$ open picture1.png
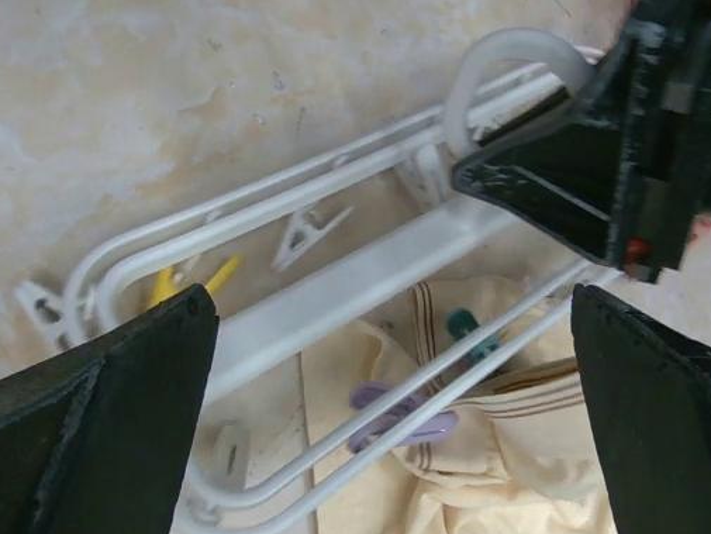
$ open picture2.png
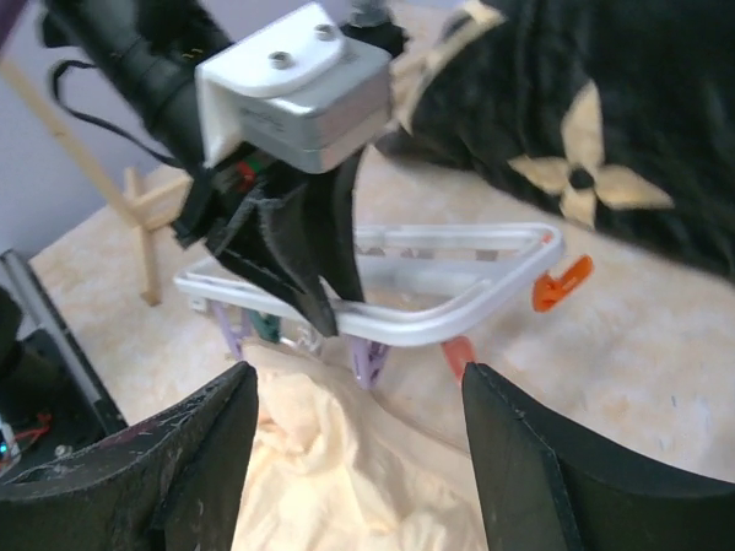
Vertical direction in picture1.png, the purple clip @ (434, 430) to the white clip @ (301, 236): up.
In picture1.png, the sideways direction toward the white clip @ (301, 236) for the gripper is left.
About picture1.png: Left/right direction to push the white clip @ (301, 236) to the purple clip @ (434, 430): right.
